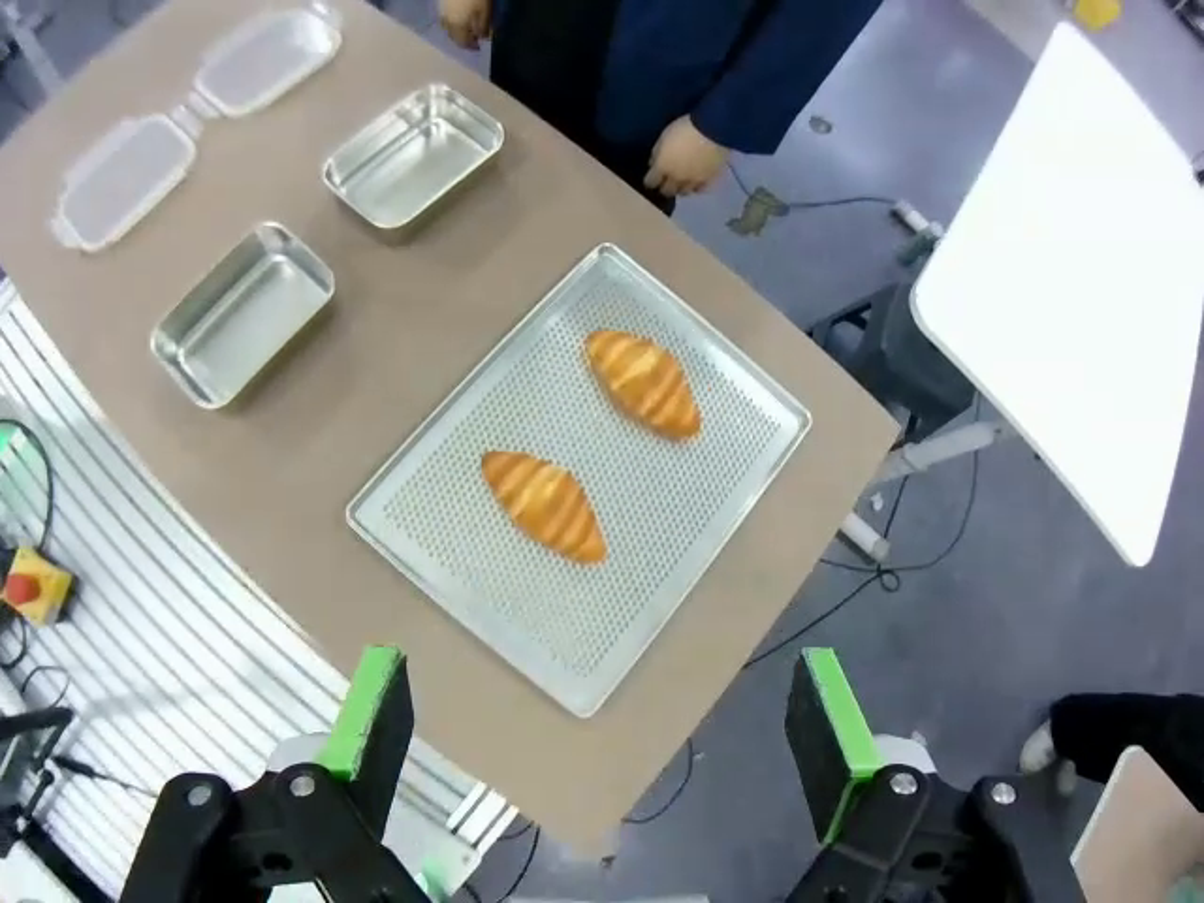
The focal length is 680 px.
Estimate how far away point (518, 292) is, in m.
0.702
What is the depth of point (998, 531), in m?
1.790
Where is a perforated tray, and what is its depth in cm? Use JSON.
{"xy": [565, 621], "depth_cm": 64.4}
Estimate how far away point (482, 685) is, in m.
0.620
